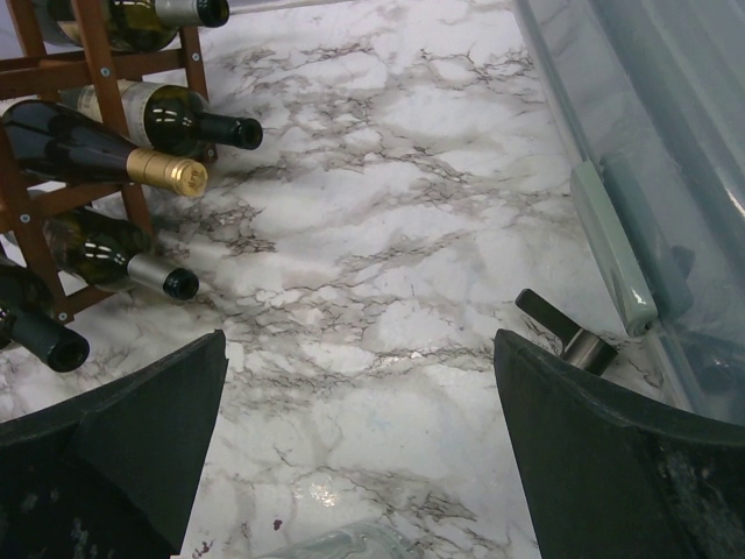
Would a 5 in advance of the gripper push its fingertips past the spot where they're even with the rack near (40, 75)?
a. No
b. Yes
=> a
In the frame, are the jaws right or left of the rack near (40, 75)?
a. right
b. left
=> a
Direction check: does moving the olive wine bottle near (27, 305) to the labelled bottle near (169, 121) mean going left or right in the image?
a. left
b. right
=> b
